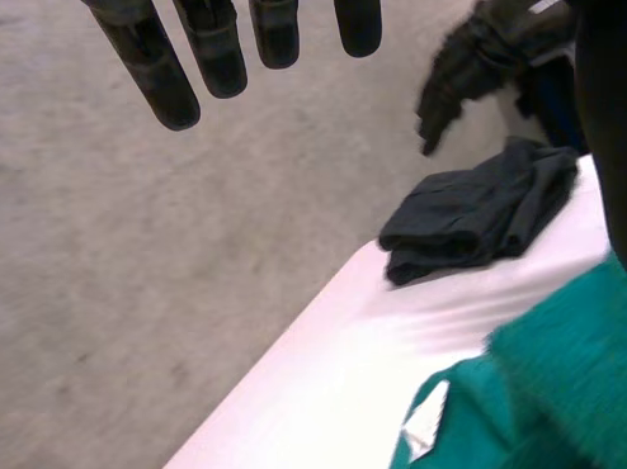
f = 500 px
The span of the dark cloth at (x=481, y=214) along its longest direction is 25.3 cm.
